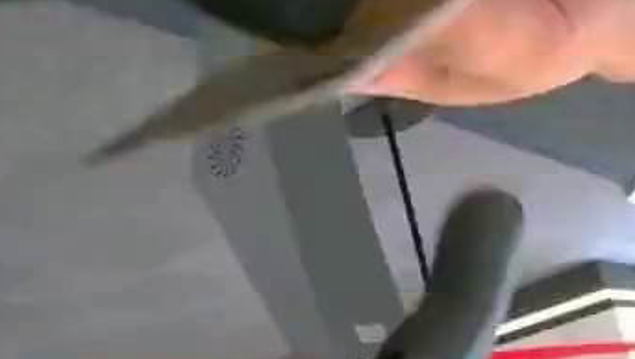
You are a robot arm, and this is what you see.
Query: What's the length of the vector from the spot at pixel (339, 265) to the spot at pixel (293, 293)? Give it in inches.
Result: Roughly 3.6 inches in a straight line.
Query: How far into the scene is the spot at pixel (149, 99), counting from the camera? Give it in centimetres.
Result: Somewhere near 212.3 centimetres.
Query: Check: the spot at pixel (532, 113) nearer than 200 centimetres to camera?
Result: No.
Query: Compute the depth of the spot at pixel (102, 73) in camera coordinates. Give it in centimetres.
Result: The camera is 197.3 centimetres from the spot at pixel (102, 73).
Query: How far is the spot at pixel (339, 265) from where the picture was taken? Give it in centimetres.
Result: Around 121.9 centimetres.
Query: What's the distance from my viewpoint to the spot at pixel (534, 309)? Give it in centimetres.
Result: 532.4 centimetres from the camera.
